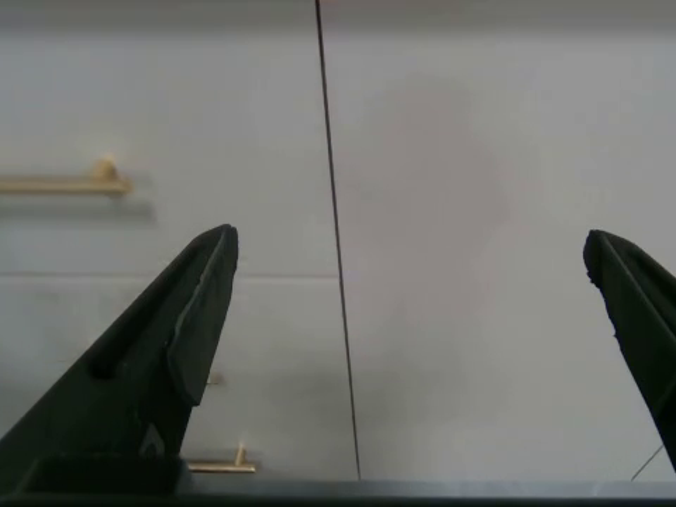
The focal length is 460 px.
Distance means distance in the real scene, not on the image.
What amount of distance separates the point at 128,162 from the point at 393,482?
0.700 m

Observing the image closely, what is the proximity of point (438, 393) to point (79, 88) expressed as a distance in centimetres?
46.4

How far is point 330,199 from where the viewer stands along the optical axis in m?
0.350

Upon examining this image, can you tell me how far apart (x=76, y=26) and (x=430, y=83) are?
0.202 metres

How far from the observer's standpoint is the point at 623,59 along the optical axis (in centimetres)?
24.9

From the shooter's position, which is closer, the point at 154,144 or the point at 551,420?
the point at 154,144

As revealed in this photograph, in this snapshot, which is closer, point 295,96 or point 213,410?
point 295,96

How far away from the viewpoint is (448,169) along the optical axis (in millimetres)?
320

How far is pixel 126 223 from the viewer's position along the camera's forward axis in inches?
15.14

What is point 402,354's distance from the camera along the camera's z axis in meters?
0.492

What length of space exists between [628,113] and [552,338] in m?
0.258

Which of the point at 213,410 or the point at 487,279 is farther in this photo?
the point at 213,410

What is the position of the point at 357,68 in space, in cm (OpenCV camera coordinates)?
(1.2, -11.0, 27.1)

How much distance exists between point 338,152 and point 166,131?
115 millimetres

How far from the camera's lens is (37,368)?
1.881 feet

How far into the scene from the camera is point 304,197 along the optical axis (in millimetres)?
352

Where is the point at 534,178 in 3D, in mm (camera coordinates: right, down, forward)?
(141, -55, 318)

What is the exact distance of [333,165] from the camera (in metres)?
0.329

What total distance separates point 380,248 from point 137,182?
192 millimetres

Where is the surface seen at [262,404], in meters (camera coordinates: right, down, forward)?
(-0.094, 0.192, 0.595)

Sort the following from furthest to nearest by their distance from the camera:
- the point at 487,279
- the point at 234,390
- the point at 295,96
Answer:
the point at 234,390
the point at 487,279
the point at 295,96

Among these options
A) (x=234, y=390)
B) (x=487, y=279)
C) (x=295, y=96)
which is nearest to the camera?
(x=295, y=96)

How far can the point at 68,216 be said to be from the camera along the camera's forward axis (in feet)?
1.260
